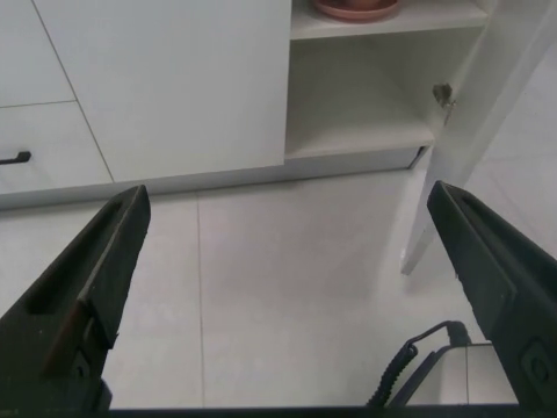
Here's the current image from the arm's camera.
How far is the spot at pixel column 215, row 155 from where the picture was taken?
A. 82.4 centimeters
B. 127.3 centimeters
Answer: A. 82.4 centimeters
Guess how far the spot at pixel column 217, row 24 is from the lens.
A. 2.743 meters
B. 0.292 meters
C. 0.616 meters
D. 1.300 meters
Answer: C. 0.616 meters
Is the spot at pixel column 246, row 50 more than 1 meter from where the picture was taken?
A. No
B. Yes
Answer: A. No
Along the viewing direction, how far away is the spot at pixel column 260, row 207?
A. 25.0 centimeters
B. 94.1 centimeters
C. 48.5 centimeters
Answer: B. 94.1 centimeters
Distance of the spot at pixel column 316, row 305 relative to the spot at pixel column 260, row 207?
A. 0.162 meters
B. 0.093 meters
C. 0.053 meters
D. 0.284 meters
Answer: D. 0.284 meters
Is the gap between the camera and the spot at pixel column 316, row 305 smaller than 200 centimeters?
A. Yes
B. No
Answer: A. Yes
